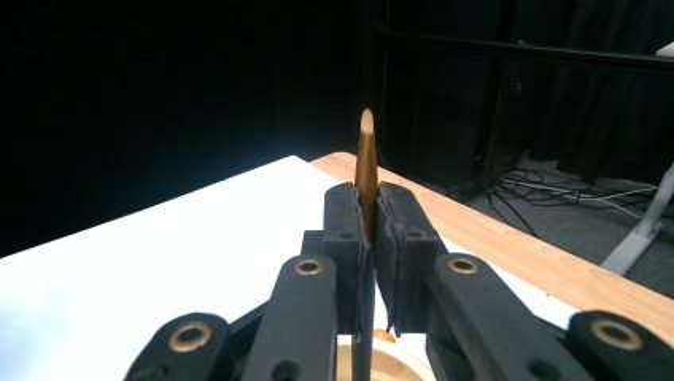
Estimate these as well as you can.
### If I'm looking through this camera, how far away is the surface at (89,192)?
approximately 0.797 meters

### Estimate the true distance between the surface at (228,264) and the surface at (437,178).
approximately 1.444 meters

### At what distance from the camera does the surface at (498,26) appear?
approximately 1.213 meters

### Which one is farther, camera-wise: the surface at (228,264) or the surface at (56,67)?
the surface at (56,67)

